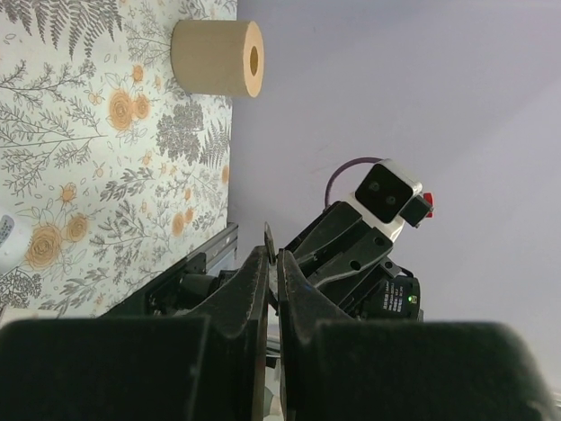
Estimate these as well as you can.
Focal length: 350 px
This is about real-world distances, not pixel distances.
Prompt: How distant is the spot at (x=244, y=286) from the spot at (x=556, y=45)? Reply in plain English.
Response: The Euclidean distance from the spot at (x=556, y=45) to the spot at (x=244, y=286) measures 829 mm.

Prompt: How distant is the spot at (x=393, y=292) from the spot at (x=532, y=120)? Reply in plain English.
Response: The Euclidean distance from the spot at (x=532, y=120) to the spot at (x=393, y=292) measures 581 mm.

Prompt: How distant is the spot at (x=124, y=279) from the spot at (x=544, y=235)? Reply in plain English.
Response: The Euclidean distance from the spot at (x=544, y=235) to the spot at (x=124, y=279) measures 804 mm.

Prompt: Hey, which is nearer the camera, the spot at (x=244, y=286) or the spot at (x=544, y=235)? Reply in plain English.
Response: Out of the spot at (x=244, y=286) and the spot at (x=544, y=235), closest to the camera is the spot at (x=244, y=286).

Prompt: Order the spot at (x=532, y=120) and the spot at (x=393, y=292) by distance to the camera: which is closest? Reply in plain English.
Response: Between the spot at (x=393, y=292) and the spot at (x=532, y=120), the nearer to the camera turns out to be the spot at (x=393, y=292).

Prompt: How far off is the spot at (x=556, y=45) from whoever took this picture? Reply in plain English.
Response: The camera is separated from the spot at (x=556, y=45) by 654 mm.

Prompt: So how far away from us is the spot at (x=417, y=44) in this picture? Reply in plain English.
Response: Along the camera's viewing axis, the spot at (x=417, y=44) is 703 mm out.

